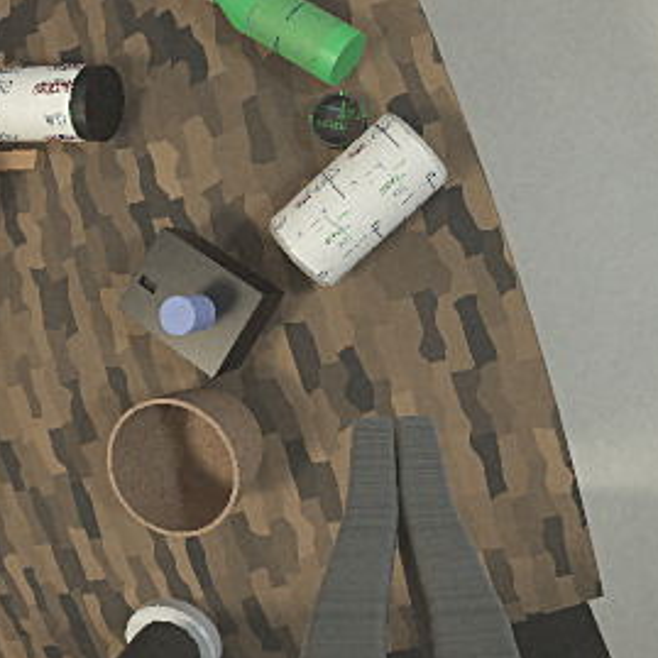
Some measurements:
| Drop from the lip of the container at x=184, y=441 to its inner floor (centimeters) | 8.0 cm |
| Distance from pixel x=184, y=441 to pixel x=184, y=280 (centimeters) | 15.2 cm |
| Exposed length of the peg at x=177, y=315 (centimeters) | 4.0 cm |
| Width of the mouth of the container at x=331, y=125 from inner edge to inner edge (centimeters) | 3.9 cm |
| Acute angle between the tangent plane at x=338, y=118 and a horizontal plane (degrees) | 1° |
